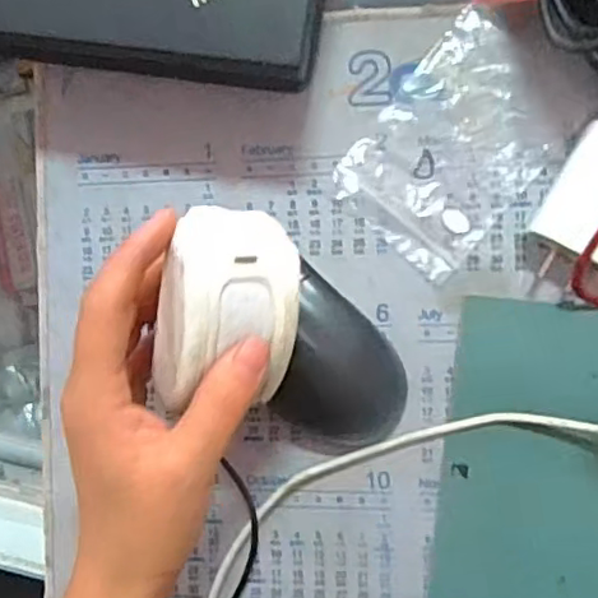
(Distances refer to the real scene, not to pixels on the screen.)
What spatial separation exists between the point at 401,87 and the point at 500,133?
0.05 m

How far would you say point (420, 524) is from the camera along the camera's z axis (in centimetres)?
34.5

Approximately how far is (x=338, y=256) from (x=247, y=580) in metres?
0.16

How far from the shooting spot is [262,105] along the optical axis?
34.1 centimetres

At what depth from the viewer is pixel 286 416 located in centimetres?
34.3

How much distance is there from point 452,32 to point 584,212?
0.10 m

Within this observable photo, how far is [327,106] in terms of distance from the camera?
338 mm

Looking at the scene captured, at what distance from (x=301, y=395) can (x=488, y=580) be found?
11.8 centimetres

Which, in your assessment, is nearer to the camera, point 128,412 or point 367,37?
point 128,412

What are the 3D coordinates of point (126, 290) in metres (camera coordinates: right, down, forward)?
(-0.059, -0.003, 0.247)

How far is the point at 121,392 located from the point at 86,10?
6.06 inches

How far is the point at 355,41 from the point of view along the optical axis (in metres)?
0.34

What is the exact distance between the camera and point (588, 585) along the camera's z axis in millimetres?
336

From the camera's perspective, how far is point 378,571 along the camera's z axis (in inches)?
13.60

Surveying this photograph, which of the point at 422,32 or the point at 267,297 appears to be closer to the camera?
the point at 267,297

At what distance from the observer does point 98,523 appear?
25.7cm

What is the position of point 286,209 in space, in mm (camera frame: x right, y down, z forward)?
(-7, -41, 344)

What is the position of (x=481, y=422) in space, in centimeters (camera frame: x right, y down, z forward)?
(8.1, 5.6, 33.9)

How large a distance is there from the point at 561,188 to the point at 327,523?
0.18 metres

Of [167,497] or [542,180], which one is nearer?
[167,497]

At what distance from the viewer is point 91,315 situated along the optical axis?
9.58 inches
